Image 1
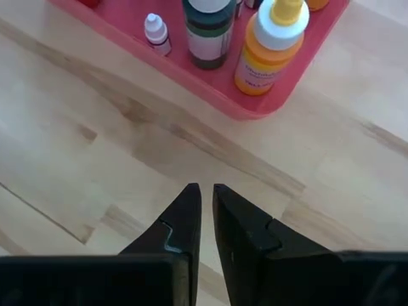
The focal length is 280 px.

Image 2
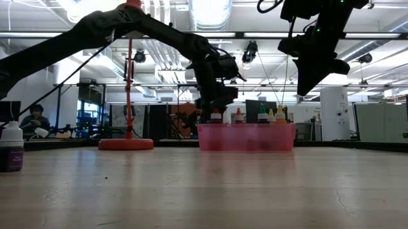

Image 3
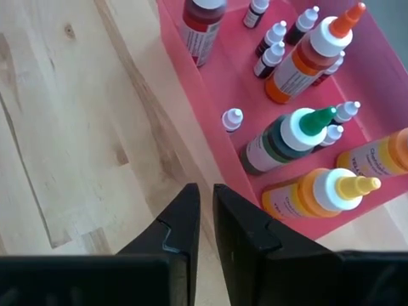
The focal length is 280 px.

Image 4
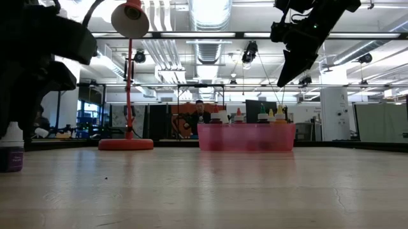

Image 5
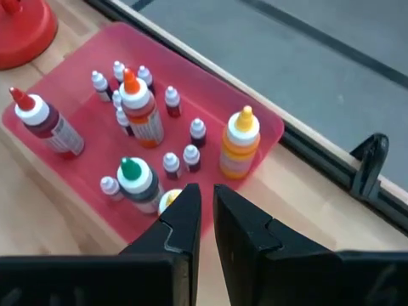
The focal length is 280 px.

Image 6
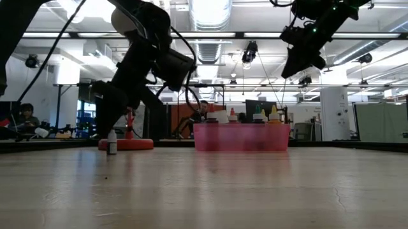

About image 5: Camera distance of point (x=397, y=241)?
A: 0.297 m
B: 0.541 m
A
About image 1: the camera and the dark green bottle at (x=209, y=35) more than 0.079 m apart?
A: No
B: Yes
B
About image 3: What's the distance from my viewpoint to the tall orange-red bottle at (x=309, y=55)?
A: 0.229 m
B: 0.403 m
A
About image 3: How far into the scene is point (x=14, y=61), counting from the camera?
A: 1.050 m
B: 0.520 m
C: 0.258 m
C
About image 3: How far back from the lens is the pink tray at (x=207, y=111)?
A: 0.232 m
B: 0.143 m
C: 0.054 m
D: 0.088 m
A
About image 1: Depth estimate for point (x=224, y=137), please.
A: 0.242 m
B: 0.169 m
A
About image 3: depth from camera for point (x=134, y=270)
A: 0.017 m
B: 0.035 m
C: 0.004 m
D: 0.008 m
B
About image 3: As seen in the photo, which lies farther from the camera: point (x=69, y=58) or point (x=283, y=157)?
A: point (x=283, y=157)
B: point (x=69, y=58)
B
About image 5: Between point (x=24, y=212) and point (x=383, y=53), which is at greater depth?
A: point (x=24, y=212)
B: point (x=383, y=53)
B
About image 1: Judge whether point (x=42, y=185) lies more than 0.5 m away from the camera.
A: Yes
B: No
B
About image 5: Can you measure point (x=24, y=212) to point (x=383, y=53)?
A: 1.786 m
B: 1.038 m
A
